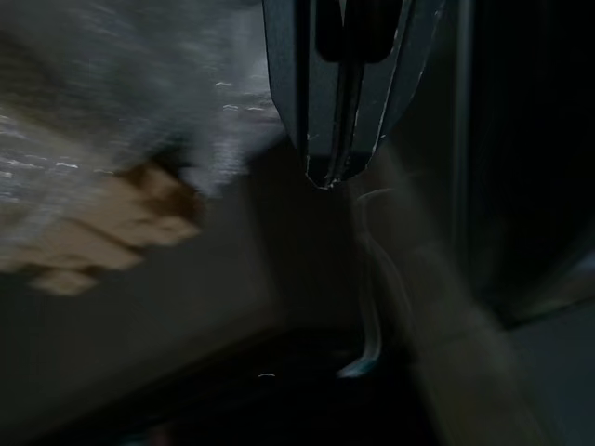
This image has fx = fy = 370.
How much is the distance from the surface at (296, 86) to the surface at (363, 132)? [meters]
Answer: about 0.018 m
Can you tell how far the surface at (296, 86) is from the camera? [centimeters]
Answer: about 7.4 cm
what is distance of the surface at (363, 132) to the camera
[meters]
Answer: about 0.081 m
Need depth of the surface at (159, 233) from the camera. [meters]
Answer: about 0.545 m
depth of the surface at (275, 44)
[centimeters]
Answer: about 7.1 cm
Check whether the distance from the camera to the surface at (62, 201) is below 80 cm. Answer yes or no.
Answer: yes
